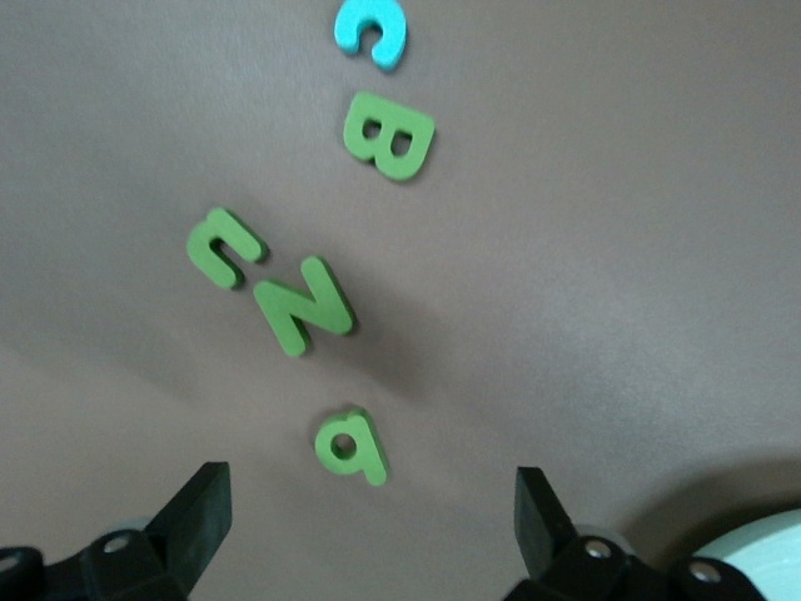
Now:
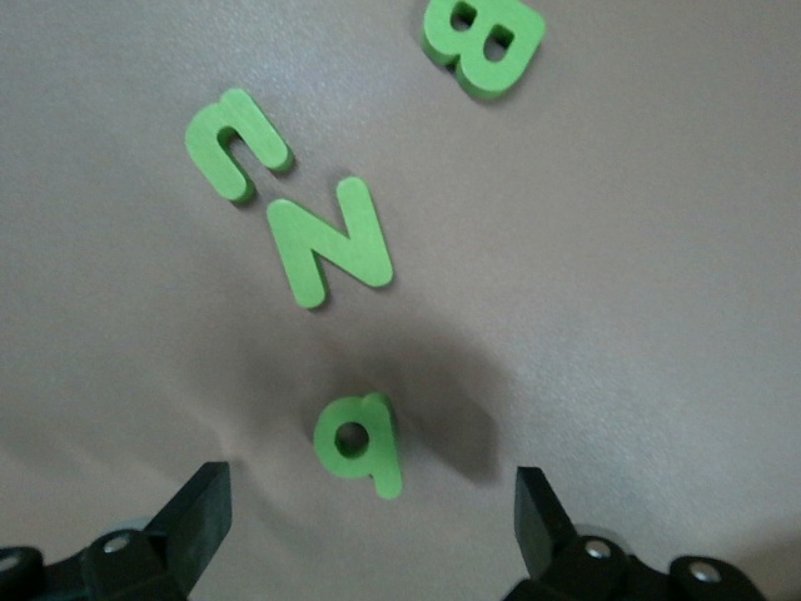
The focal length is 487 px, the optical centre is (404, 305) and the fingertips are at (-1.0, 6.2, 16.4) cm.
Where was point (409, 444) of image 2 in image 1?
[388, 442]
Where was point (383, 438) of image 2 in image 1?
[366, 441]
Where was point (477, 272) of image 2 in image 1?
[418, 310]
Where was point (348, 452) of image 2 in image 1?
[342, 455]
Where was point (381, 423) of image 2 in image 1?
[363, 431]
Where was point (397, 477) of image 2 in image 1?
[382, 469]
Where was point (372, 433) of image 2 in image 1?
[357, 439]
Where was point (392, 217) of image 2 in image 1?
[346, 281]
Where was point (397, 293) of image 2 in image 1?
[360, 335]
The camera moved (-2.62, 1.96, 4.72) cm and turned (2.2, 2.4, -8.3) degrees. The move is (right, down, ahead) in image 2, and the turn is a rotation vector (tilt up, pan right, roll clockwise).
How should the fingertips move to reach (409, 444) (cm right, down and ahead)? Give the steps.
In image 1: (388, 442)
Lens distortion: small
Without the rotation = (388, 442) rotated by (-2.2, -2.4, 8.3) degrees = (346, 458)
Disparity in x = 346 - 409 = -63 px
Pixels from centre = 346 - 404 = -58 px
Depth = (focal length * move right - pixels from centre * move ahead) / disparity = (487 * (-2.62) - (-58) * 4.72) / (-63) = (-1275.94 - (-273.76)) / (-63) = -1002.18 / (-63) = 15.9 cm
Right of the camera = (x - centre x) * depth / focal length = (409 - 404) * 15.9 / 487 = 0.2 cm
Down from the camera = (y - centre y) * depth / focal length = (444 - 305) * 15.9 / 487 = 4.5 cm
From the fingertips = (right, down, depth) - fingertips = (0.2, 4.5, 15.9) - (-1.0, 6.2, 16.4) = (1.2, -1.7, -0.5) cm
Between the fingers? maybe
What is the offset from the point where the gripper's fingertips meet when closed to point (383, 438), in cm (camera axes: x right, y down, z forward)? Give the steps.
In image 1: (366, 441)
Lens distortion: small
Without the rotation = (366, 441) rotated by (-2.2, -2.4, 8.3) degrees = (324, 454)
Disparity in x = 324 - 383 = -59 px
Pixels from centre = 324 - 404 = -80 px
Depth = (focal length * move right - pixels from centre * move ahead) / disparity = (487 * (-2.62) - (-80) * 4.72) / (-59) = (-1275.94 - (-377.6)) / (-59) = -898.34 / (-59) = 15.2 cm
Right of the camera = (x - centre x) * depth / focal length = (383 - 404) * 15.2 / 487 = -0.7 cm
Down from the camera = (y - centre y) * depth / focal length = (438 - 305) * 15.2 / 487 = 4.2 cm
From the fingertips = (right, down, depth) - fingertips = (-0.7, 4.2, 15.2) - (-1.0, 6.2, 16.4) = (0.3, -2.0, -1.2) cm
Between the fingers? no
